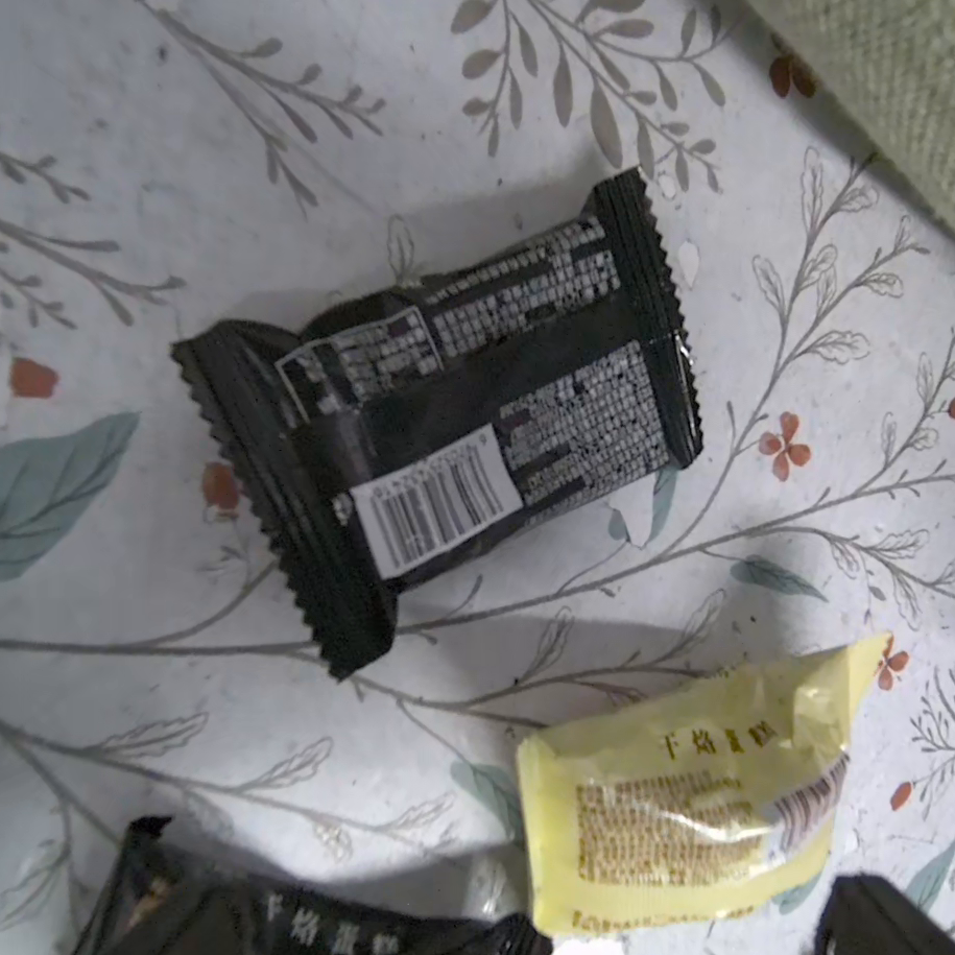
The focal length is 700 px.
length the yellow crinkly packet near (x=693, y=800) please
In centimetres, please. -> roughly 6.2 cm
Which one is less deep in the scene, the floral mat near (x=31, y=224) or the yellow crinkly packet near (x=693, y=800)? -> the floral mat
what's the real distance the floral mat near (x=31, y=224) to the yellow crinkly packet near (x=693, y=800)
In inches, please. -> roughly 5.3 in
